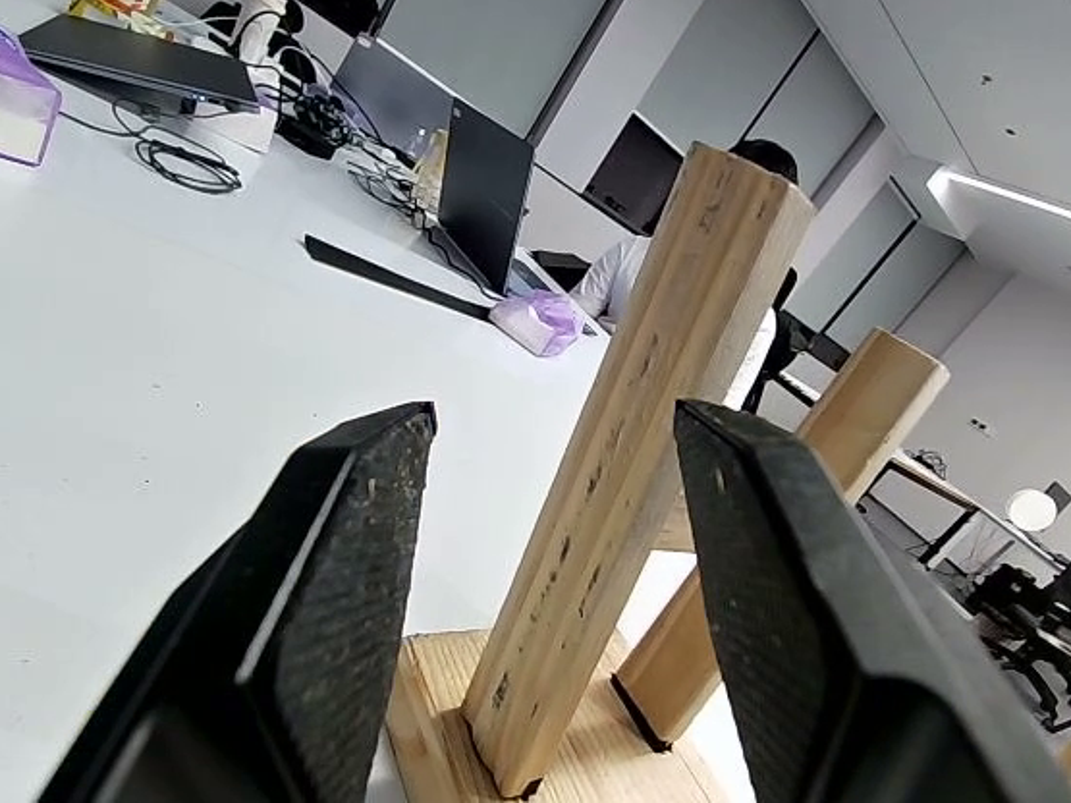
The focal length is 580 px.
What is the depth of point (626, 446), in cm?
15.8
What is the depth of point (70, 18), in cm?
78.4
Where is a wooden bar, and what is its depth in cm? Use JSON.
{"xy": [736, 222], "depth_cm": 14.1}
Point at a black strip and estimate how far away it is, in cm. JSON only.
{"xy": [319, 251], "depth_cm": 61.7}
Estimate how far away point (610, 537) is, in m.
0.163
